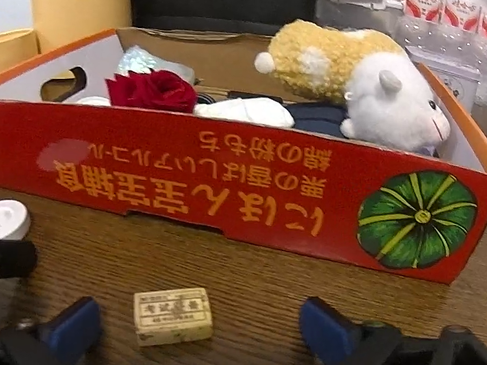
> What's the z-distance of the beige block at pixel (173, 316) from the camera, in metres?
about 0.148 metres
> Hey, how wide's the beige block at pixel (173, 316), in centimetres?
about 3.1 centimetres
